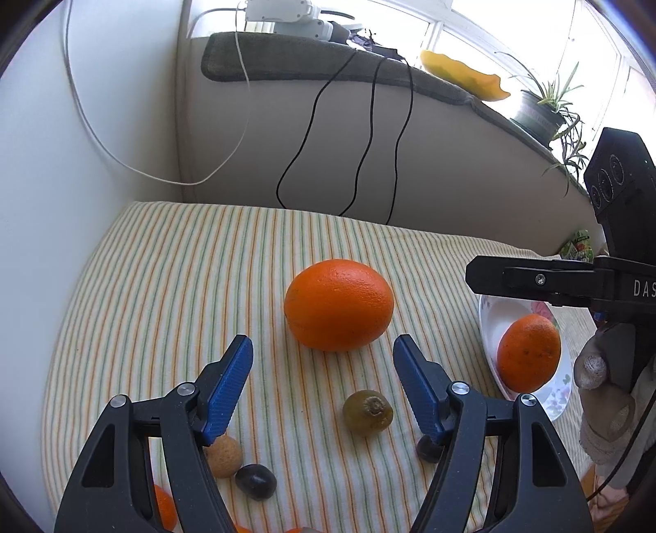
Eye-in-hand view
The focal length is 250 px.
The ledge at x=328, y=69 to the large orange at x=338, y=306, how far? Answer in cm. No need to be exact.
Around 33 centimetres

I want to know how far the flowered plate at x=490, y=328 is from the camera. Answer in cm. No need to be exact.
Around 21 centimetres

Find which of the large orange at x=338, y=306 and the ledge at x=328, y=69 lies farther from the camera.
The ledge

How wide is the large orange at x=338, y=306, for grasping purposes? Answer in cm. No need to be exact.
Around 8 centimetres

